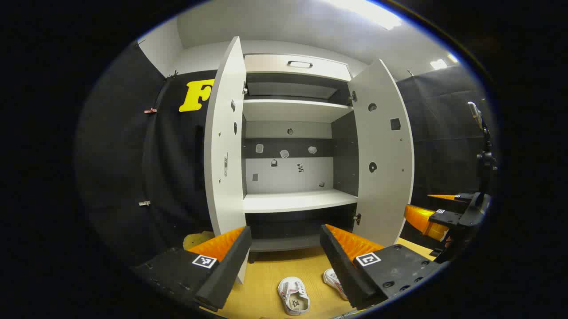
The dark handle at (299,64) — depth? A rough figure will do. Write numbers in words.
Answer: Fifty-one centimetres
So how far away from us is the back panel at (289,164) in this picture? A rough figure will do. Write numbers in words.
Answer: Seventy-six centimetres
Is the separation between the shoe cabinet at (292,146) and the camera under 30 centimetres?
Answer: No
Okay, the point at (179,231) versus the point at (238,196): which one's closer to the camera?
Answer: The point at (238,196)
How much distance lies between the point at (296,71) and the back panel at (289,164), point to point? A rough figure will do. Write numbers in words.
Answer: Fifty-three centimetres
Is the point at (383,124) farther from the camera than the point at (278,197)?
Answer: No
